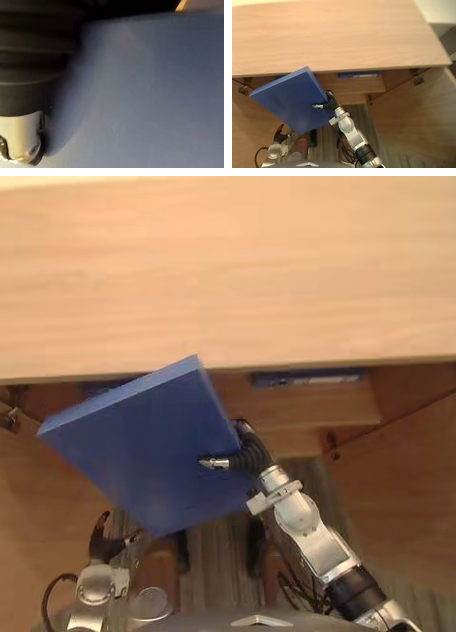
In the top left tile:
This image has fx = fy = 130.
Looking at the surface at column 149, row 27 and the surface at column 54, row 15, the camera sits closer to the surface at column 54, row 15.
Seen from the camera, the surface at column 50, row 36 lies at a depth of 7.3 cm.
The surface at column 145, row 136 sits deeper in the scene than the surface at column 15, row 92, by 3.1 cm.
